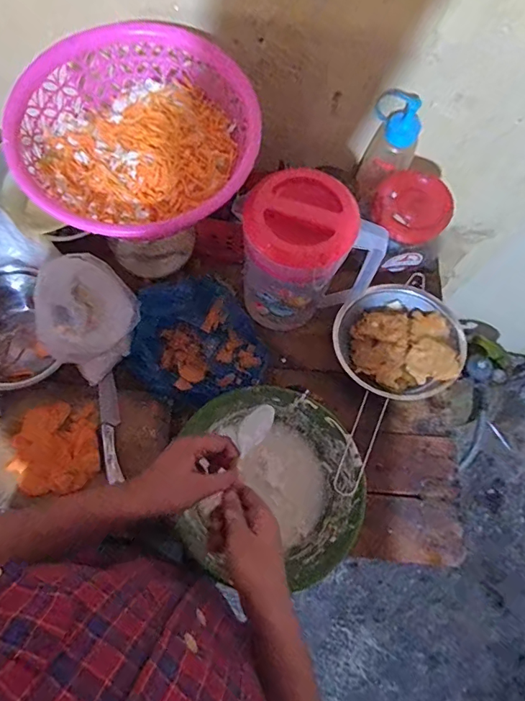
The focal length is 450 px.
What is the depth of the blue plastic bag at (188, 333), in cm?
65.0
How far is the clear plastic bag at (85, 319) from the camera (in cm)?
61.5
